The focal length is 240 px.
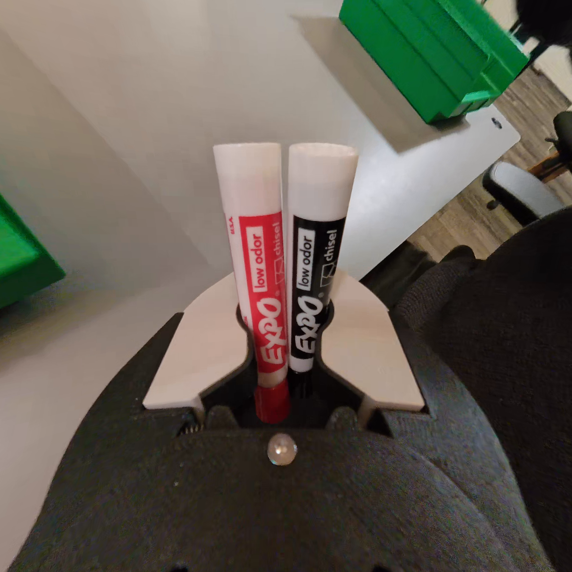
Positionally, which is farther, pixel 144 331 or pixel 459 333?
pixel 459 333

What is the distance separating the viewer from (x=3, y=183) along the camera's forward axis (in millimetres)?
153

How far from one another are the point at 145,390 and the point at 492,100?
688 mm

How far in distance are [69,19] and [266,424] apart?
38.6cm

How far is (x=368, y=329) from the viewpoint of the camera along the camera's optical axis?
0.281ft

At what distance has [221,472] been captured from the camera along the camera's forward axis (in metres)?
0.046

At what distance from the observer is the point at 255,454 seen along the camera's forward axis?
0.049m

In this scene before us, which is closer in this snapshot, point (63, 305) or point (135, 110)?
point (63, 305)

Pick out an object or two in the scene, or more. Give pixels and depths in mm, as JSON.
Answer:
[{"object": "red marker", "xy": [256, 247], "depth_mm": 72}]

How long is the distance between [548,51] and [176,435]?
7791 millimetres

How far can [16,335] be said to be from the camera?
0.425 feet

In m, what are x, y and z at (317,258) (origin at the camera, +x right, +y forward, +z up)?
(0.010, 0.074, 0.009)

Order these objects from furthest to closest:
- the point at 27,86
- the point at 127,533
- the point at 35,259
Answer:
the point at 27,86 → the point at 35,259 → the point at 127,533

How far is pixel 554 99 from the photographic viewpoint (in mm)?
4252

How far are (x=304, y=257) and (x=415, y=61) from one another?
50.8 centimetres

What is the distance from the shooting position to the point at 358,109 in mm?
350

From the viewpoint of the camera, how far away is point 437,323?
8.99 inches

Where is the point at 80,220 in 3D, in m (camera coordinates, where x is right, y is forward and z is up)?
(-0.138, 0.162, 0.044)
